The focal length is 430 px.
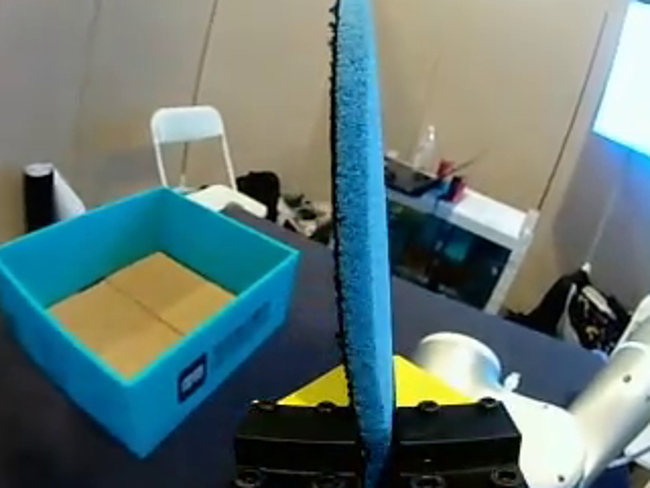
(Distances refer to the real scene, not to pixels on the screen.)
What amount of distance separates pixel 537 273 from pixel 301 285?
1588mm

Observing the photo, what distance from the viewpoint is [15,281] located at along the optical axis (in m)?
0.421

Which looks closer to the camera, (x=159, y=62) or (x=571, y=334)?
(x=571, y=334)

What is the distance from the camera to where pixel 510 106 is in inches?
74.83

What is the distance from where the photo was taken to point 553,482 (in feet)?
0.930

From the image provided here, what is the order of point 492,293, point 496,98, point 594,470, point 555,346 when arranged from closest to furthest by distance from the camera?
point 594,470 → point 555,346 → point 492,293 → point 496,98

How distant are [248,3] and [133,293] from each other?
6.609 ft

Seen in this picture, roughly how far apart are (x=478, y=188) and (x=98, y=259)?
188.2 centimetres

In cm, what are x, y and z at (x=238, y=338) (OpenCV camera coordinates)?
(-11.9, 13.0, 57.2)

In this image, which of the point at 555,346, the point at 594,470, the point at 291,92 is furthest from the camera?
the point at 291,92

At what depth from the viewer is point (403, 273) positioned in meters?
1.867

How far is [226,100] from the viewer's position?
7.831 feet

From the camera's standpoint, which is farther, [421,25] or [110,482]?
[421,25]

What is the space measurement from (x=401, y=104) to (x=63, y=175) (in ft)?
5.961

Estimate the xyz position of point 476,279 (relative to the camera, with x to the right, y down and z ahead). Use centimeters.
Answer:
(61.0, 15.4, 167.2)

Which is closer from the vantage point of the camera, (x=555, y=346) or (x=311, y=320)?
(x=311, y=320)

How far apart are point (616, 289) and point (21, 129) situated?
2.786m

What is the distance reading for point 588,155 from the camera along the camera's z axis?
1713 mm

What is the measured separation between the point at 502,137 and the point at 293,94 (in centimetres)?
128.4

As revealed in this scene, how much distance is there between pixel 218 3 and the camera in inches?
80.53

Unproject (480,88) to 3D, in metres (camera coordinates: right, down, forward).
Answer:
(0.779, -0.782, 1.970)

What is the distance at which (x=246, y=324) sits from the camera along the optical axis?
22.91 inches

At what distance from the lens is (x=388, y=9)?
216.9 cm
